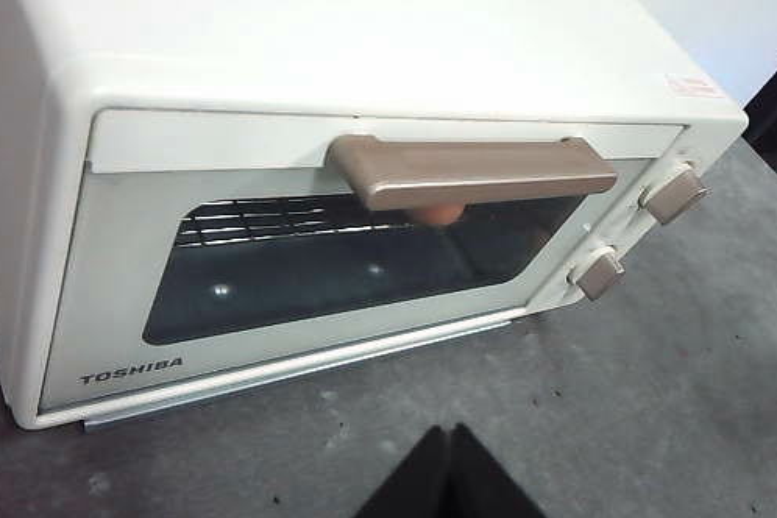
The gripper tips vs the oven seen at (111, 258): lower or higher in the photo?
In the photo, the gripper tips appear lower than the oven seen at (111, 258).
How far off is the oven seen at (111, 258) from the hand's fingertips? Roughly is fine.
It's 0.16 meters.
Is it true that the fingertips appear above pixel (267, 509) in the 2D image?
Yes.
